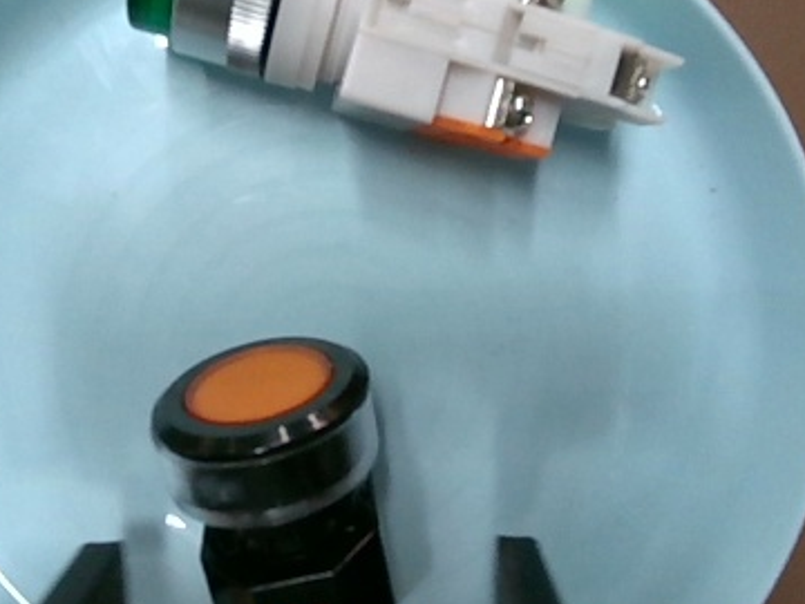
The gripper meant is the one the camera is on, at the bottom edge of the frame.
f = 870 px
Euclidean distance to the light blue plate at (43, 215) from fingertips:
3.3 inches
